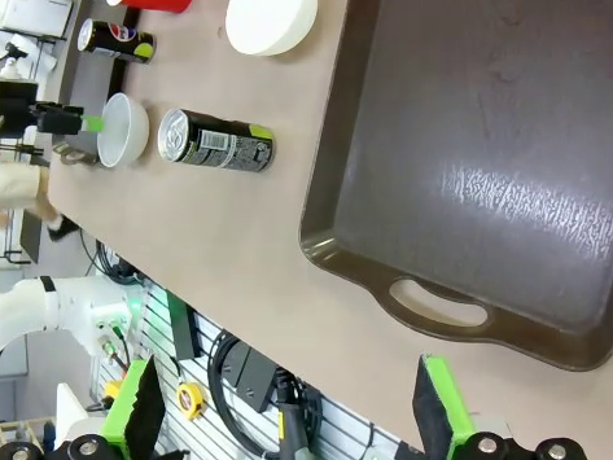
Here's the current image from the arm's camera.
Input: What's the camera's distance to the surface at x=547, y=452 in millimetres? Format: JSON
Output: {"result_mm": 85}
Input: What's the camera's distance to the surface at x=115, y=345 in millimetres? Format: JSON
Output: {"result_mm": 956}
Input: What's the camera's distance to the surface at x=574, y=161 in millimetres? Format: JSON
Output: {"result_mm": 294}
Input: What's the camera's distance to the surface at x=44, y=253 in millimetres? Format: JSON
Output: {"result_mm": 3736}
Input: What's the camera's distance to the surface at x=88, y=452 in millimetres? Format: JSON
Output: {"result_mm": 88}
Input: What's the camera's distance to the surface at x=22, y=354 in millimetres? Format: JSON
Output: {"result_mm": 4277}
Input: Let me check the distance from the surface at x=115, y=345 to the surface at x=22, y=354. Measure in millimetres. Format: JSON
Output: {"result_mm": 4359}
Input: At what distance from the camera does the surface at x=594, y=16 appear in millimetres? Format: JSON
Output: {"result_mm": 277}
